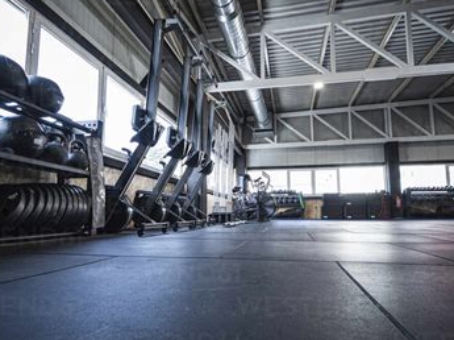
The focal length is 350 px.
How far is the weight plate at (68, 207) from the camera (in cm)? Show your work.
Edge pixels: (70, 184), (70, 231)
Real size ~ 38.9 cm
Apparent size = 231 - 184 = 47 px
Depth = focal length * real size / apparent size = 350 * 38.9 / 47 = 289.7 cm
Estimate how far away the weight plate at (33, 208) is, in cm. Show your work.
Edge pixels: (37, 184), (29, 232)
Real size ~ 34.7 cm
Apparent size = sqrt((37 - 29)**2 + (232 - 184)**2) = 49 px
Depth = focal length * real size / apparent size = 350 * 34.7 / 49 = 247.9 cm
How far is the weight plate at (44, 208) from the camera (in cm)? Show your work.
Edge pixels: (45, 184), (39, 231)
Real size ~ 35.2 cm
Apparent size = sqrt((45 - 39)**2 + (231 - 184)**2) = 47 px
Depth = focal length * real size / apparent size = 350 * 35.2 / 47 = 262.1 cm
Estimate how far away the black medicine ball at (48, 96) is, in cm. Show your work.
Edge pixels: (27, 85), (64, 100)
Real size ~ 30.7 cm
Apparent size = sqrt((64 - 27)**2 + (100 - 85)**2) = 40 px
Depth = focal length * real size / apparent size = 350 * 30.7 / 40 = 268.6 cm
